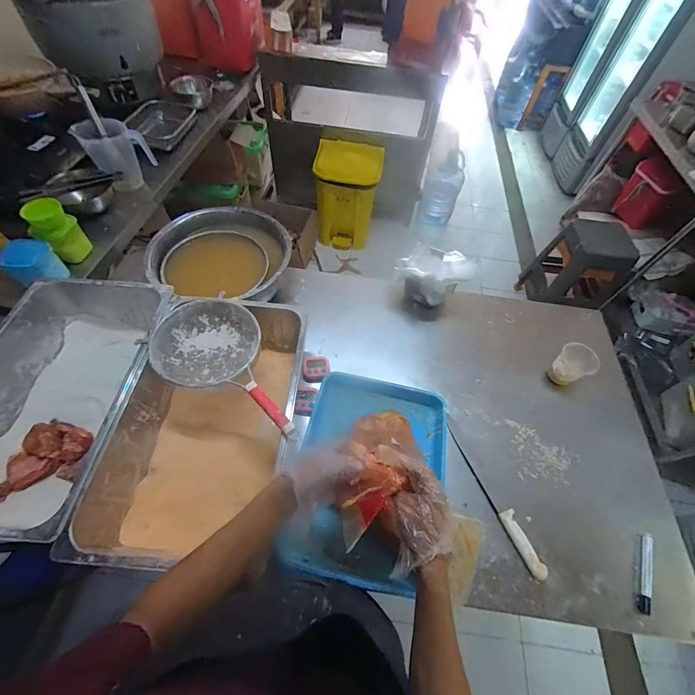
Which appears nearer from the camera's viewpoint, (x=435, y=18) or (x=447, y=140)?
(x=435, y=18)

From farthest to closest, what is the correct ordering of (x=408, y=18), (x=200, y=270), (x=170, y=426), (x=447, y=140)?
(x=447, y=140)
(x=408, y=18)
(x=200, y=270)
(x=170, y=426)

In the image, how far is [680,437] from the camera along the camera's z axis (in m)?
1.480

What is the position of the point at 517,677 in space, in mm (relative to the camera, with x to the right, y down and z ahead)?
(590, 1149, 1150)

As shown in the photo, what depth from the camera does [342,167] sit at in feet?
6.582

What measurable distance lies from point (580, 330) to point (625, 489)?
42.8 cm

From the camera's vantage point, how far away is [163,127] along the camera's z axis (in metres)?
1.478

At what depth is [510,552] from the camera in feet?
2.155

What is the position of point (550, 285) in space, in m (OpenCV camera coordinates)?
(1.174, -0.361, 1.912)

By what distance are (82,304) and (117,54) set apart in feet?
3.789

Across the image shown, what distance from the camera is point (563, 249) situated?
5.995 ft

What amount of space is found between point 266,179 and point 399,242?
42.40 inches

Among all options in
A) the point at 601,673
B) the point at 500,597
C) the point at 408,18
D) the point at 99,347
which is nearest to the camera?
the point at 500,597

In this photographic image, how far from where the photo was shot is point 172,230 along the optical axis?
90.2 cm

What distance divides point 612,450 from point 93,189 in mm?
1687

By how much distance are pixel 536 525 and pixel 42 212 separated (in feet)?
4.672

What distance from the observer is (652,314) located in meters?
1.813

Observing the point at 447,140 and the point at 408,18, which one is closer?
the point at 408,18

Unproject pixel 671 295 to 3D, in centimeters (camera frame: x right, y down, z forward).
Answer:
(185.7, -29.7, 189.3)

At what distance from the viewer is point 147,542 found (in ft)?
2.066

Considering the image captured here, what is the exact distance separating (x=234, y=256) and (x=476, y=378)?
2.497 ft

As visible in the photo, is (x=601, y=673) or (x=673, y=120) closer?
(x=601, y=673)

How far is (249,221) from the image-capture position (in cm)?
96.0
